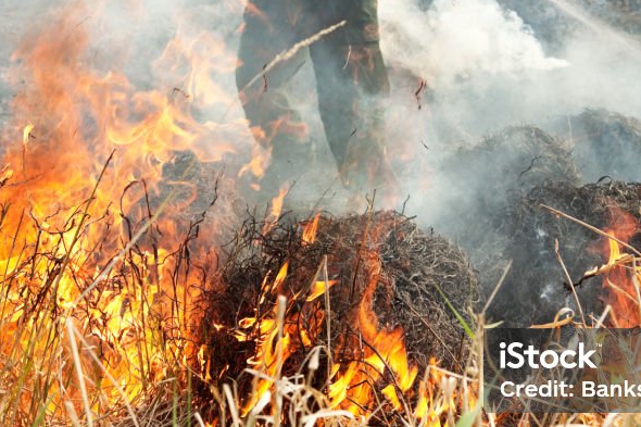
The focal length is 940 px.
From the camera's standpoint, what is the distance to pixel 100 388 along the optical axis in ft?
6.17

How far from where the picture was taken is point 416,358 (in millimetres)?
2479

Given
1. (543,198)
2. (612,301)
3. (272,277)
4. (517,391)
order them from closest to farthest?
(517,391) → (272,277) → (612,301) → (543,198)

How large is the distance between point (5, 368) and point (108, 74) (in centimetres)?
328

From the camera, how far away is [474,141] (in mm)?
4997

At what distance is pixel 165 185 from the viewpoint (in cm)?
431

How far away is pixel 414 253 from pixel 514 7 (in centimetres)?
324

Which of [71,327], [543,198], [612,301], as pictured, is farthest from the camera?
[543,198]

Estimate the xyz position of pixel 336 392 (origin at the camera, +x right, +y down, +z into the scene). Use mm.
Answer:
(36, 412, 2150)

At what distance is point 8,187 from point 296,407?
2.25 m

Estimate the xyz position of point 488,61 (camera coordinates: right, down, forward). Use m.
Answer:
(0.98, -0.89, 5.49)

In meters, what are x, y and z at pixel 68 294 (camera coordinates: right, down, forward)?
(-0.73, 0.24, 2.78)

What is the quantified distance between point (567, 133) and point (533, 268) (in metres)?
1.63

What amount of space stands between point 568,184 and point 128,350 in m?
1.95

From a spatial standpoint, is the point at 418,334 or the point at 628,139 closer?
the point at 418,334

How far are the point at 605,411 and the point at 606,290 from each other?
104 cm

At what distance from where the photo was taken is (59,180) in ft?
12.8

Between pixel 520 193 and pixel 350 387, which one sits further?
pixel 520 193

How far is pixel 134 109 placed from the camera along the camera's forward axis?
4.80 meters

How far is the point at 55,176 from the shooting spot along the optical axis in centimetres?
394

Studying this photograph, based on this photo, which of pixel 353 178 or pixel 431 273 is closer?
pixel 431 273

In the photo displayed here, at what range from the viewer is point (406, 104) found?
5.29 m

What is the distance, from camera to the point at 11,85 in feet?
16.2
